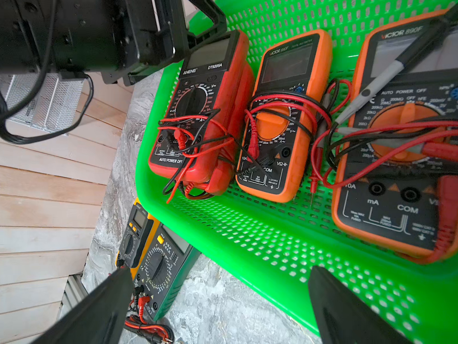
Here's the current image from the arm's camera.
### If the arm is centered on the orange multimeter at 384,208 and needs to be centered on the red multimeter at 214,85, does it move left or right in the camera view?
Left.

### Is it accurate to tell a viewer of this photo that the orange multimeter at 384,208 sits on the left side of the red multimeter at 214,85?
No.

### Is `depth(the orange multimeter at 384,208) - depth(the red multimeter at 214,85)` positive or negative?
Negative.

### If the camera fired its flash, would the red multimeter at 214,85 catch less of that light than the orange multimeter at 384,208?
Yes.

